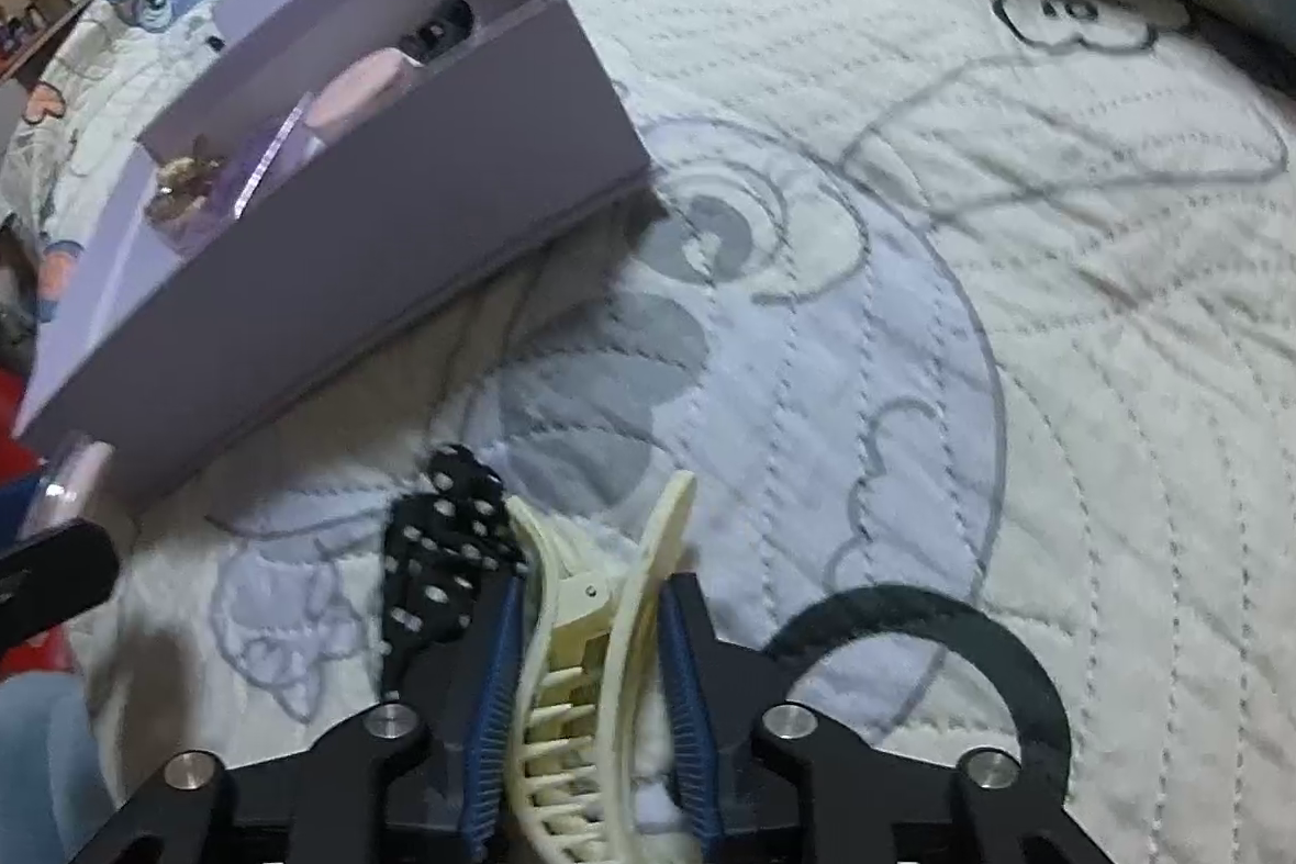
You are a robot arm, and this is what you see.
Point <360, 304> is 1.7cm above the bed.
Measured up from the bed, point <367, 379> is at 0.0cm.
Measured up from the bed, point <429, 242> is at 2.3cm.
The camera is 13.3cm above the bed.
